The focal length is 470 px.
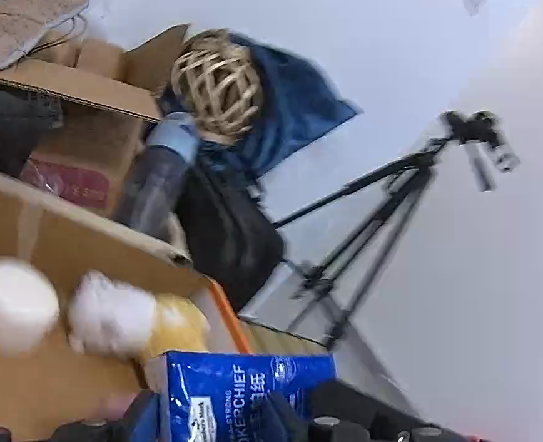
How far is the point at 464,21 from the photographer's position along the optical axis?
1229mm

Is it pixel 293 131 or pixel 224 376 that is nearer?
pixel 224 376

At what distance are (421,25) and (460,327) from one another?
54.43 inches

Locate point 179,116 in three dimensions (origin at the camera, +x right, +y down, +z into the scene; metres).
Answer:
(-0.130, -0.155, 0.661)

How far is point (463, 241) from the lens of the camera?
2077 millimetres

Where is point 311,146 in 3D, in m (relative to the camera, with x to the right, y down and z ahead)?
(0.112, -0.205, 1.264)

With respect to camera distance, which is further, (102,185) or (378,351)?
(378,351)

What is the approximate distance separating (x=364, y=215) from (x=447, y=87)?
500mm

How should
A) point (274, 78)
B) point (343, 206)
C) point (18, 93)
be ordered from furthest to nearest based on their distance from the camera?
point (343, 206), point (274, 78), point (18, 93)

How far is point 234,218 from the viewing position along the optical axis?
58.7 cm

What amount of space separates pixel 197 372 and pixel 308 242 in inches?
52.54

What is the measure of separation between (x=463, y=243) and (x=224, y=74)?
161.7 centimetres

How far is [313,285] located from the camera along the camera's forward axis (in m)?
1.155

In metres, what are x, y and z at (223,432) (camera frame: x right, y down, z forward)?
(-0.015, 0.069, 0.142)

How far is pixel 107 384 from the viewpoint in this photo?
32.3cm

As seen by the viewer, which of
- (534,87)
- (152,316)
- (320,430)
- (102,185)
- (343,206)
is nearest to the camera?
(320,430)

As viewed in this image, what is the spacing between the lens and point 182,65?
0.860 meters

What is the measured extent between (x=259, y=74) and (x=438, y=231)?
1554mm

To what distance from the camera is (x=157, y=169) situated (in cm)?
60.3

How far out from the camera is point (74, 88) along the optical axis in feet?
1.532

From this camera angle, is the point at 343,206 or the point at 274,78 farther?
the point at 343,206

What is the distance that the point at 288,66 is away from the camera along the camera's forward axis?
91.4cm

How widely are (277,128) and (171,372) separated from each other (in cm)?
78.8
